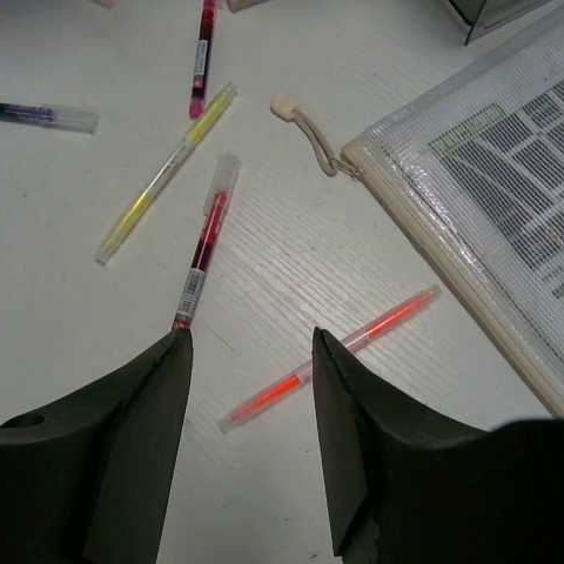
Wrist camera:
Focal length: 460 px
How much does the wrist need to advance for the fingertips to be even with the red pen @ 229,163? -> ~18 cm
Looking at this frame, should the TCP go left to align with the red pen @ 229,163? (Y/N) -> Y
